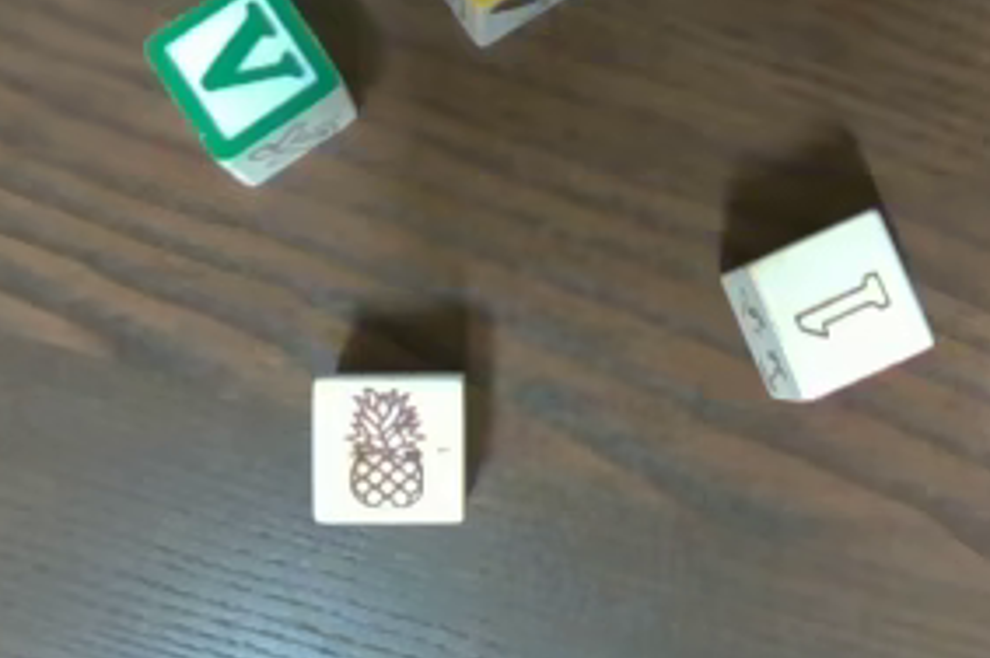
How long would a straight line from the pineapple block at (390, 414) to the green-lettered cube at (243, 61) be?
Around 0.077 m.
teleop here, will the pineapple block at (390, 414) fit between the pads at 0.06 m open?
Yes.
